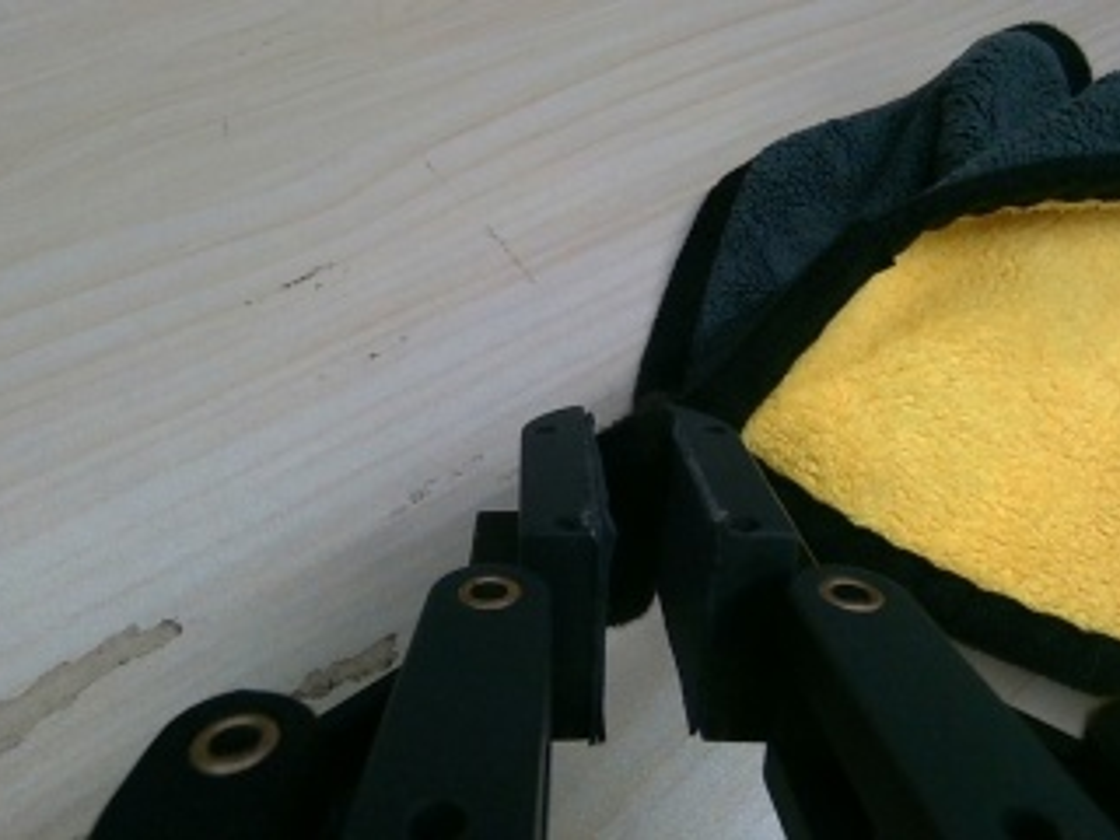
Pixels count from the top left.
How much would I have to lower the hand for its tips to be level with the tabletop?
3.9 centimetres

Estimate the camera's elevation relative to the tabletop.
14.0 centimetres

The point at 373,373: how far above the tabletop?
0.0 centimetres

